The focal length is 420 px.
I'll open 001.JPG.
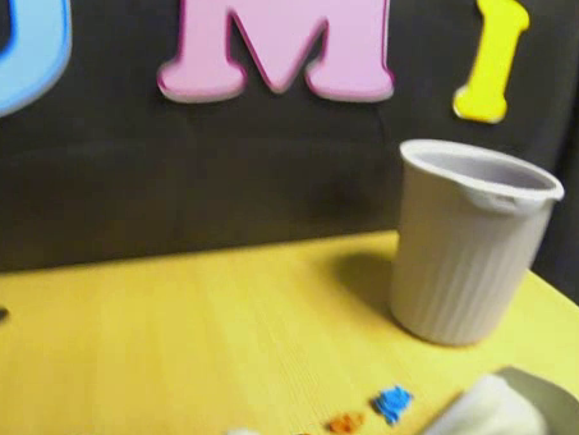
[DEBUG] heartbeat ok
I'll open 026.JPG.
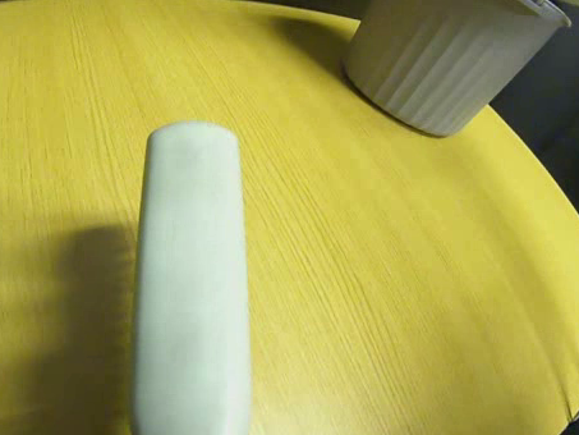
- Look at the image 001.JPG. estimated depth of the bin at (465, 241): 17.1 inches
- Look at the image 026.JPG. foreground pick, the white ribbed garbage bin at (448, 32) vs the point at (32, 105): The point at (32, 105)
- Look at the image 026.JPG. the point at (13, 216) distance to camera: 6.2 inches
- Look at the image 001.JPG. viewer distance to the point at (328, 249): 28.6 inches
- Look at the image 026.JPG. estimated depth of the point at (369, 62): 12.8 inches
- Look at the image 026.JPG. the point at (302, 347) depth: 7.1 inches
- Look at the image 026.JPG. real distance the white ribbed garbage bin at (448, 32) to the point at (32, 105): 11.6 inches
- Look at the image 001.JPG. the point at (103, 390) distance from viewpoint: 15.7 inches
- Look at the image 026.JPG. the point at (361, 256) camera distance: 9.0 inches
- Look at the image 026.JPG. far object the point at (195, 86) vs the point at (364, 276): The point at (195, 86)
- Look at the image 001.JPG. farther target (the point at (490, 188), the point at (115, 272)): The point at (115, 272)
